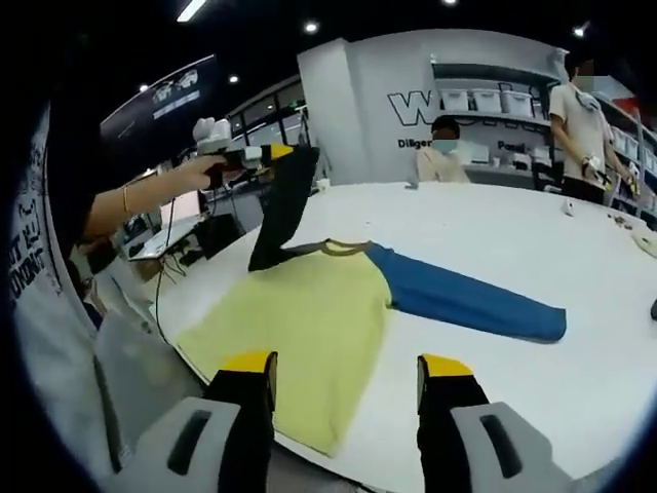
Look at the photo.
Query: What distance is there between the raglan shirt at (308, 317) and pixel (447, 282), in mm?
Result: 253 millimeters.
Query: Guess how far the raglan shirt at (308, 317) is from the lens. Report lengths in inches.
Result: 13.9 inches.
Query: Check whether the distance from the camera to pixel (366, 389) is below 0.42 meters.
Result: Yes.
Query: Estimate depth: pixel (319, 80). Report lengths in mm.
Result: 2145 millimeters.
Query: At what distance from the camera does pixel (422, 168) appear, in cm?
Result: 137.2 centimeters.
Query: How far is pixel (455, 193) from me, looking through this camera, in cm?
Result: 81.9 centimeters.
